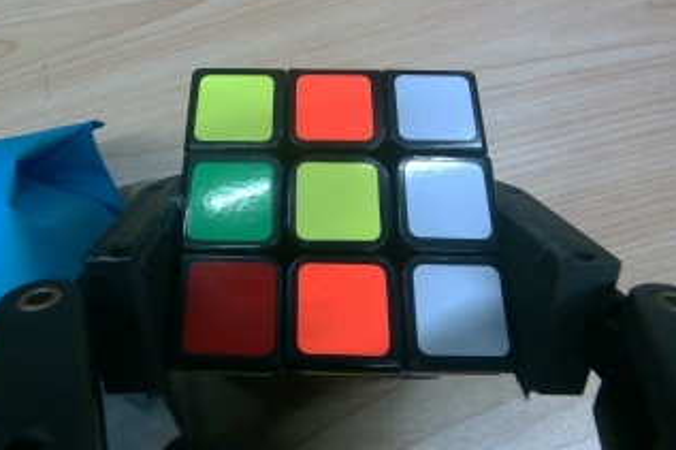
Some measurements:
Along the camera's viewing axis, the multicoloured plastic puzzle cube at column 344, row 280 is 9 cm out.
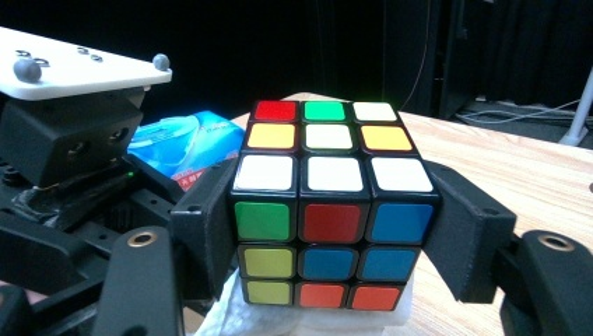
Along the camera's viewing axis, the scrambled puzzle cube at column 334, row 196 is 7 cm out.
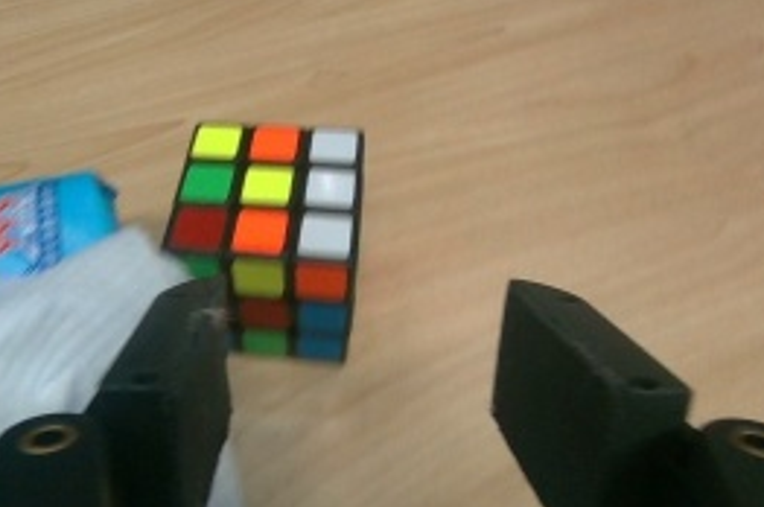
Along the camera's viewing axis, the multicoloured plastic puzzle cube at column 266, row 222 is 18 cm out.
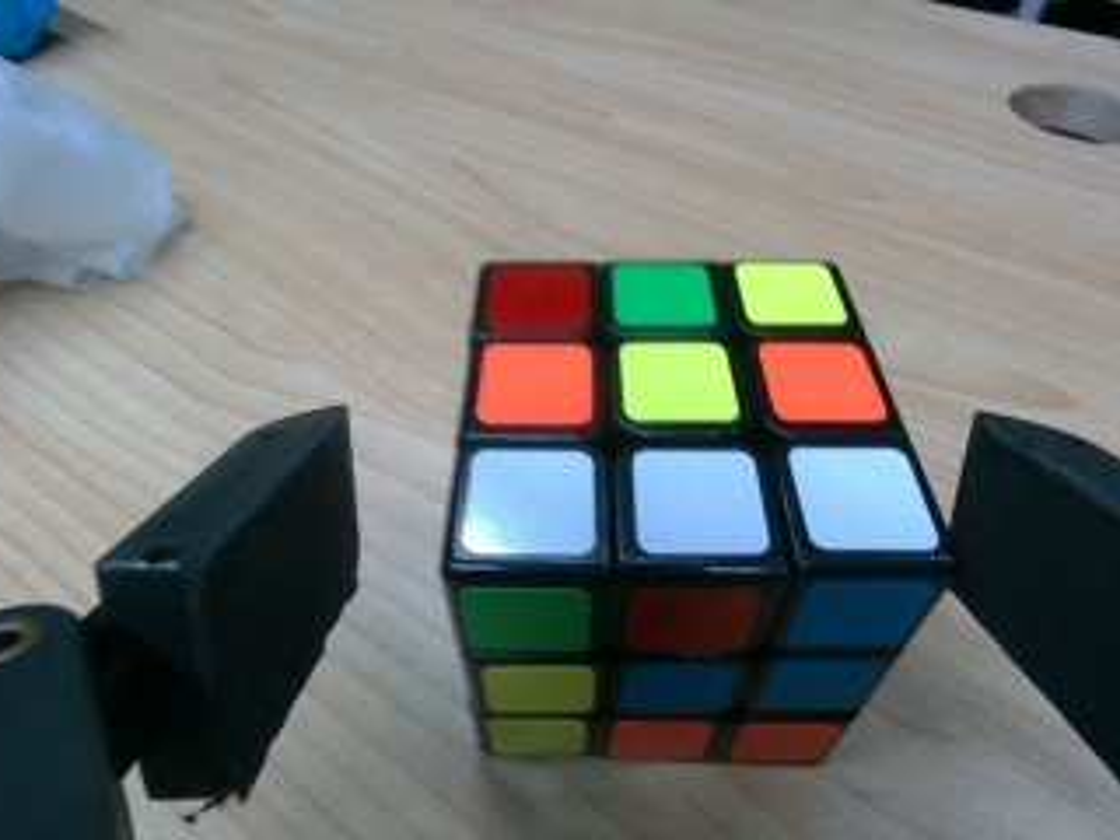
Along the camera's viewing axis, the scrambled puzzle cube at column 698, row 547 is 7 cm out.
